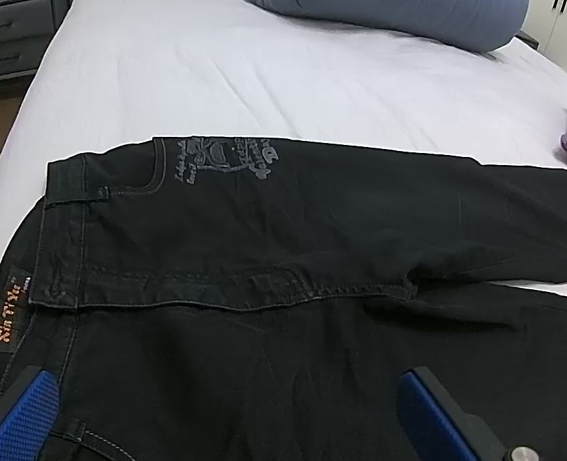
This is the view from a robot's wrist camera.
Estimate the real-world distance between the spot at pixel (541, 107) and the bed at (225, 73). Answer in centimeters. Just the number.
Answer: 69.5
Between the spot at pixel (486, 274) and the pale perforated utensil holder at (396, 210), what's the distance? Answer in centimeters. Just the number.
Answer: Not in view
